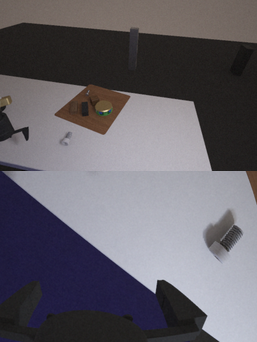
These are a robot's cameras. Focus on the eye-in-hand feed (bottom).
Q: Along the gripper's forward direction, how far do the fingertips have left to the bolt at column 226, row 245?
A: The bolt at column 226, row 245: 2.8 inches.
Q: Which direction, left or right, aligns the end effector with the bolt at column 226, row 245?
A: That's right.
